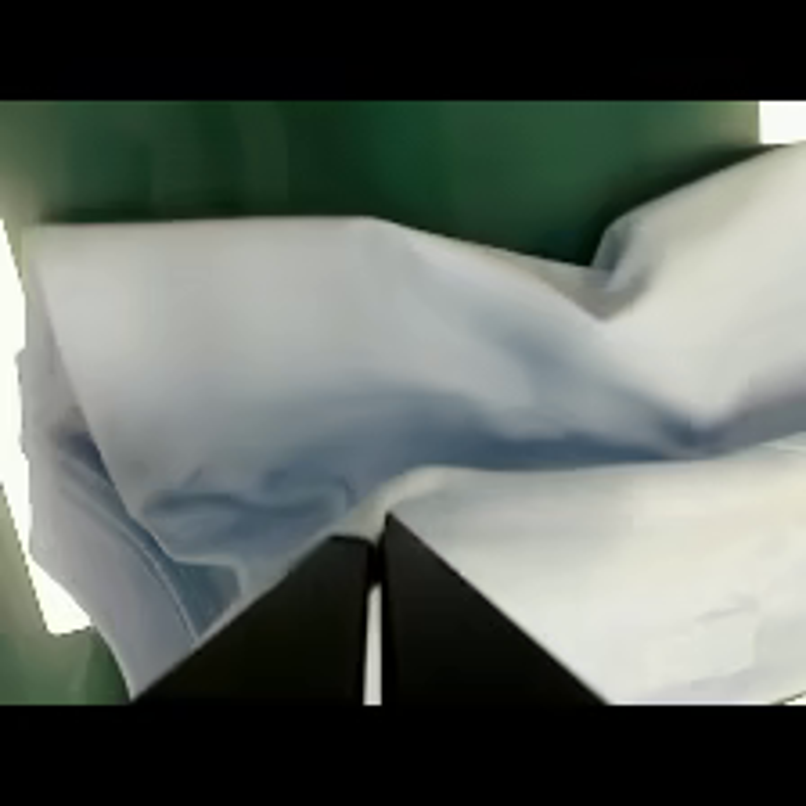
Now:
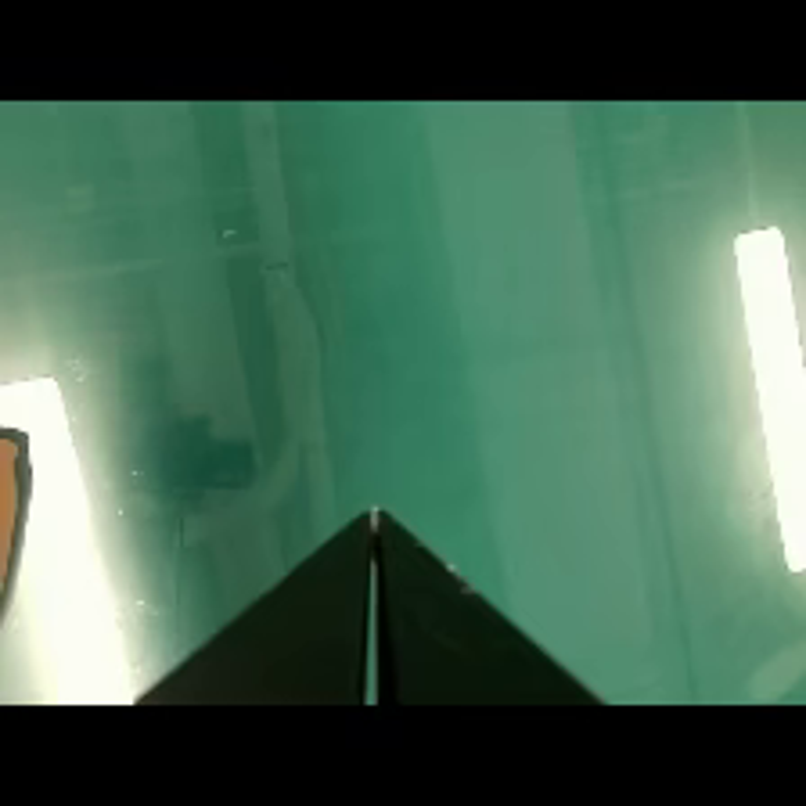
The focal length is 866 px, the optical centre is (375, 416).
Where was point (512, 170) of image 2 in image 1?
out of view
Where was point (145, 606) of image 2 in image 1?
out of view
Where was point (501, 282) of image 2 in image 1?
out of view
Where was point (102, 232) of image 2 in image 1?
out of view
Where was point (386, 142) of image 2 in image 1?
out of view
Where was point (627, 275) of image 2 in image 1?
out of view
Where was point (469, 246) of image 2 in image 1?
out of view
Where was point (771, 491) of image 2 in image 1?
out of view
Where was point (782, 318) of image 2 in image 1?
out of view
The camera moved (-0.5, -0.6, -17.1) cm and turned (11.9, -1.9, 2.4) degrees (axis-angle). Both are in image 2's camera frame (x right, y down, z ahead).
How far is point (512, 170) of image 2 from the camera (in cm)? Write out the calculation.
Same point in image 1: out of view, so can't triangulate
Depth by eye ~ 43.4 cm
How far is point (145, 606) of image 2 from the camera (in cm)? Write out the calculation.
Same point in image 1: out of view, so can't triangulate
Depth by eye ~ 40.6 cm
